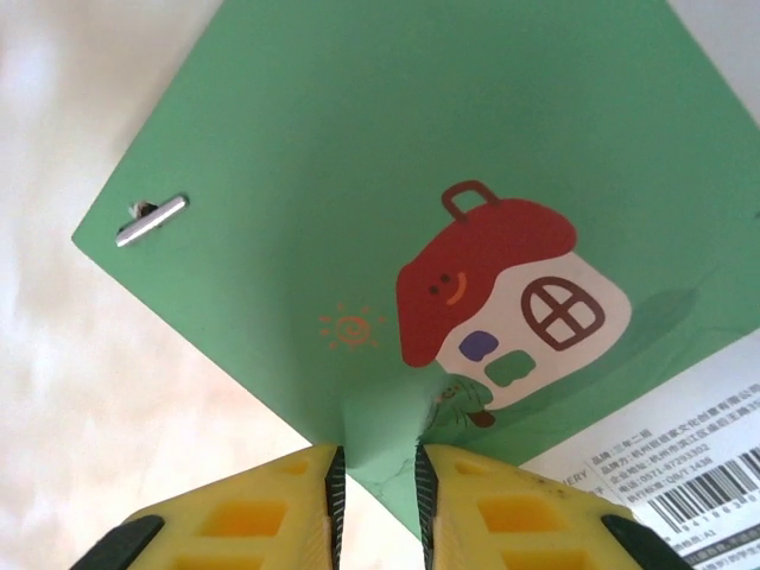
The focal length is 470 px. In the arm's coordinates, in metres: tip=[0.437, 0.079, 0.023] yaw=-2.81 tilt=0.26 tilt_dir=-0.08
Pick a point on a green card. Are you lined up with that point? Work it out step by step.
Green card: at (470, 225)
Spot straight below the gripper: (388, 452)
Error right in the image ~ 0.014 m
Error up in the image ~ 0.048 m
Image right, in the arm's axes = (cos(yaw), sin(yaw)) = (cos(-2.81), sin(-2.81)) = (-0.946, -0.326)
Image up, in the arm's axes = (-sin(yaw), cos(yaw)) = (0.326, -0.946)
Move = error right * image right + error up * image up = 0.014 * (-0.946, -0.326) + 0.048 * (0.326, -0.946) = (0.002, -0.050) m
Goal = tip + move = (0.437, 0.079) + (0.002, -0.050) = (0.439, 0.029) m
Distance to move = sqrt(0.002**2 + (-0.050)**2) = 0.050 m
Lined up (within 0.02 m)? 0.050 >= 0.02, so no
